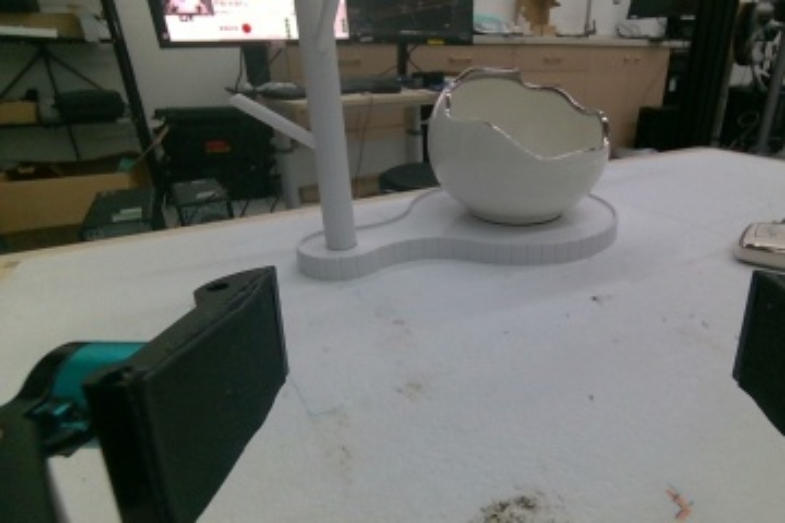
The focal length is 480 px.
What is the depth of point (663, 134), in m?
3.093
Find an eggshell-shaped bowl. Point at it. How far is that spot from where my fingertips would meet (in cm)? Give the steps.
Where the fingertips would meet: at (502, 293), depth ≈ 11.4 cm
Eggshell-shaped bowl: at (511, 173), depth ≈ 31.0 cm
Forward = object depth - fingertip depth = 31.0 - 11.4 = 19.6 cm
Right of the fingertips ≈ 2.2 cm
Down from the fingertips ≈ -6.5 cm
Total distance = sqrt(forward^2 + right^2 + down^2) = sqrt(19.6^2 + 2.2^2 + (-6.5)^2) = 20.8 cm
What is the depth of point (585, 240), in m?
0.332
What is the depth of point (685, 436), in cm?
17.8
